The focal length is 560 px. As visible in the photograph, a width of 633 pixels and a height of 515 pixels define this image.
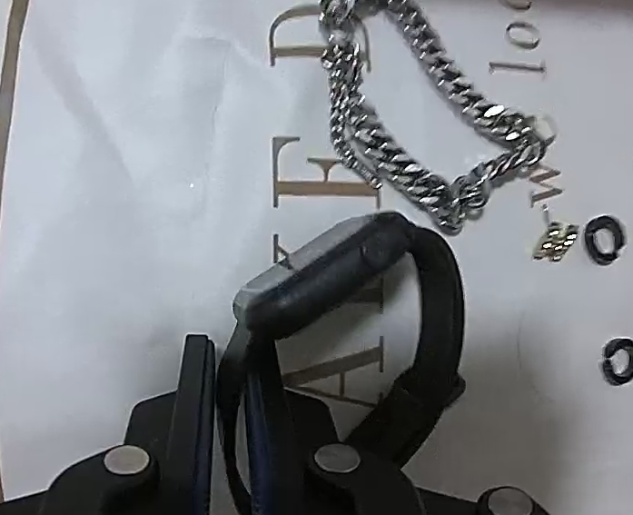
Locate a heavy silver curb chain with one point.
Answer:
(420, 106)

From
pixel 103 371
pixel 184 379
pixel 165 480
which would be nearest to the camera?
pixel 165 480

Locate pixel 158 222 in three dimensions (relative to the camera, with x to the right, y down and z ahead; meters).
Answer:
(-0.039, -0.008, 0.134)

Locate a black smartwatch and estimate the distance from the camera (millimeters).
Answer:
(348, 292), 115 millimeters

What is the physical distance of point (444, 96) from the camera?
0.146 m

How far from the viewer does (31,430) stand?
0.126 m

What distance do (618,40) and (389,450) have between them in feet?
0.475

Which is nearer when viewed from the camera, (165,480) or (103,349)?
(165,480)

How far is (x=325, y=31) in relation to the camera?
0.143 m

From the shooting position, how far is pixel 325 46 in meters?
0.143

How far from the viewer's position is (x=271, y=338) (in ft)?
0.370

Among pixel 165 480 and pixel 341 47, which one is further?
pixel 341 47

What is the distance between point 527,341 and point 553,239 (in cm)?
2.9

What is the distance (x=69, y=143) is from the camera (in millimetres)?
132

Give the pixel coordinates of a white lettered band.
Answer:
(130, 43)

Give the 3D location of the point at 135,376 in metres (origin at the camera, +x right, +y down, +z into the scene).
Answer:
(-0.044, 0.030, 0.131)

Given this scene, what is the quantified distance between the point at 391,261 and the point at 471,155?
0.048m

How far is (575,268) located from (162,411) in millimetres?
116

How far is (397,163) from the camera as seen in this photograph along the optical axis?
14.2cm

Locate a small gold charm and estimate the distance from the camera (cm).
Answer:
(557, 240), 14.7 cm

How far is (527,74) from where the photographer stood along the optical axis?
0.150m
